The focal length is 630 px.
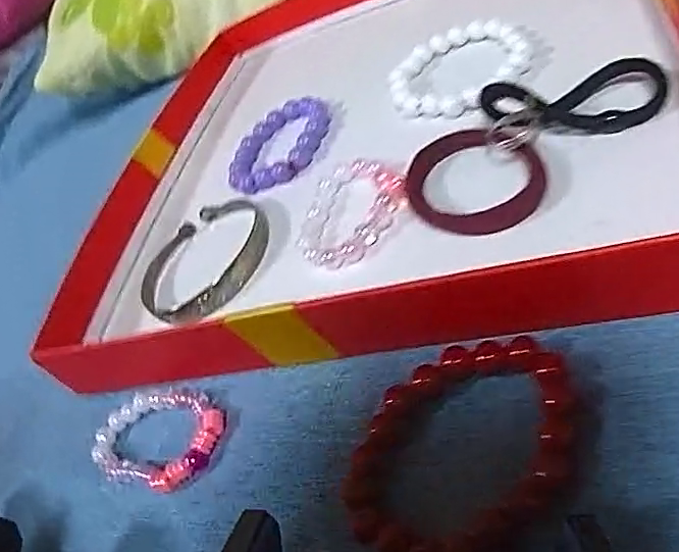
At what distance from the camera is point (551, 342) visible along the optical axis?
159 millimetres

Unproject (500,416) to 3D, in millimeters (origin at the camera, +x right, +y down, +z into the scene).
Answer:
(41, 36, 153)

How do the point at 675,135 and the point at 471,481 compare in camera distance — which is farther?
the point at 675,135

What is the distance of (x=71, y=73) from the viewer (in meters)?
0.472

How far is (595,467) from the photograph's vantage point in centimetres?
13.1

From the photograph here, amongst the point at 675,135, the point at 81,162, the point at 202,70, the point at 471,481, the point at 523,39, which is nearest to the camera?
the point at 471,481

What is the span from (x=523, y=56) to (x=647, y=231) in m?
0.105

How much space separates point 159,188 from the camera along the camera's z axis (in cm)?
32.8

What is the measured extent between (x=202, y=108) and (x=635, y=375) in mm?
307

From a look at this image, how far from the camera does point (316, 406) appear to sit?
18.5 centimetres

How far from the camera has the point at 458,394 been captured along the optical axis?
0.163 meters

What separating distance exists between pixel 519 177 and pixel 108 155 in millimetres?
340

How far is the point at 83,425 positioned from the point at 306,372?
0.365 ft

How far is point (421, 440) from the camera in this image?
159mm

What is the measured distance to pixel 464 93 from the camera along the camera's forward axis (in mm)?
237

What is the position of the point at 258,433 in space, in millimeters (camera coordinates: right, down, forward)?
(-26, 48, 190)

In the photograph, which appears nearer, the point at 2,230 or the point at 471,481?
the point at 471,481

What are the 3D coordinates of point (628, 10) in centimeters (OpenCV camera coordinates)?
(12.5, -12.4, 24.3)

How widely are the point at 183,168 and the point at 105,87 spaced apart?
0.220 m

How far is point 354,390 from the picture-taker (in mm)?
182

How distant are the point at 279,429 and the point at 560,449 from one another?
8.7 cm

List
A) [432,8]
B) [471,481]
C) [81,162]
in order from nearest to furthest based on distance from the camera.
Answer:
[471,481] → [432,8] → [81,162]
